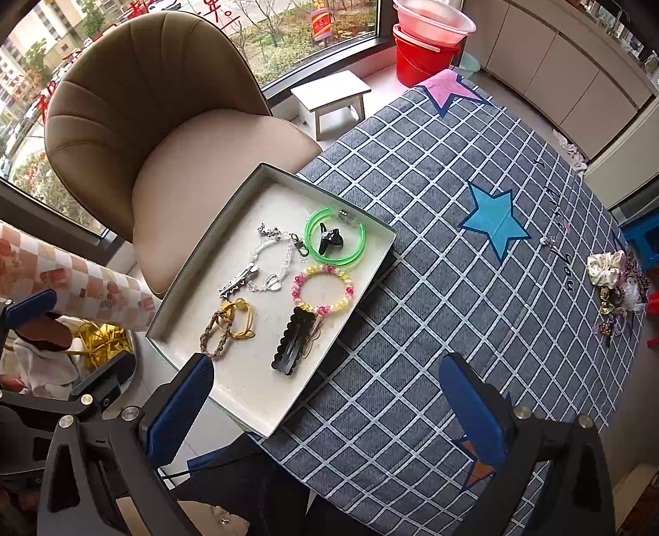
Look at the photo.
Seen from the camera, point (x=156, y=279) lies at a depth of 474 millimeters.
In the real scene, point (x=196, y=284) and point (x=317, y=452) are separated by 273 millimeters, point to point.
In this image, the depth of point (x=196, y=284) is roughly 336 millimeters.
